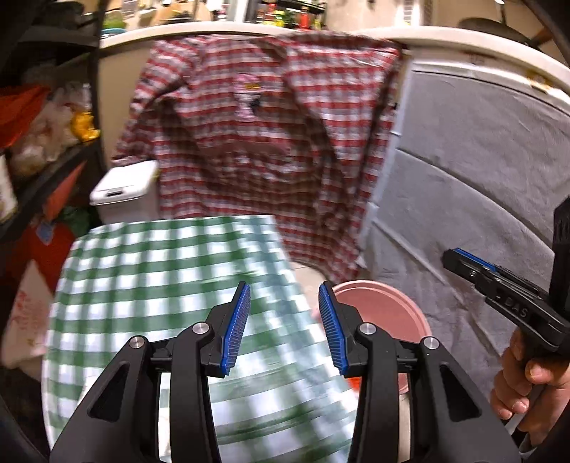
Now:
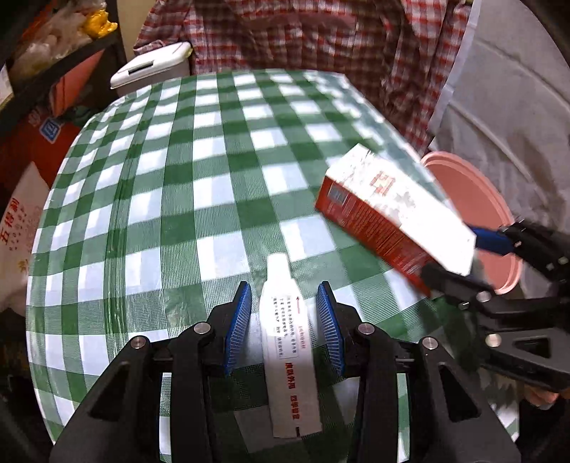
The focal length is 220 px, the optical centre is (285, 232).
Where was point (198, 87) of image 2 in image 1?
[154, 238]
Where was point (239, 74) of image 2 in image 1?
[185, 223]
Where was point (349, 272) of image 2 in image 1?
[226, 394]
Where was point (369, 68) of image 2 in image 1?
[307, 190]
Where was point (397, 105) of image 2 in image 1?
[329, 225]
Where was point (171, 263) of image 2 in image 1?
hidden
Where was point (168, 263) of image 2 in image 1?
hidden
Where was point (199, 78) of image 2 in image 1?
[156, 225]
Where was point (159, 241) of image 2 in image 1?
hidden
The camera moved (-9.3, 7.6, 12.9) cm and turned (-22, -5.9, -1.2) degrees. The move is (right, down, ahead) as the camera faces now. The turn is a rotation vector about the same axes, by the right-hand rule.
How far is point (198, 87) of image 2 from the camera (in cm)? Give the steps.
Match in image 1: (154, 238)
Lens distortion: too large to triangulate
Depth ≈ 26.3 cm
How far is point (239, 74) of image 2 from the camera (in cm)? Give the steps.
Match in image 1: (185, 223)
Lens distortion: too large to triangulate
Depth ≈ 29.5 cm
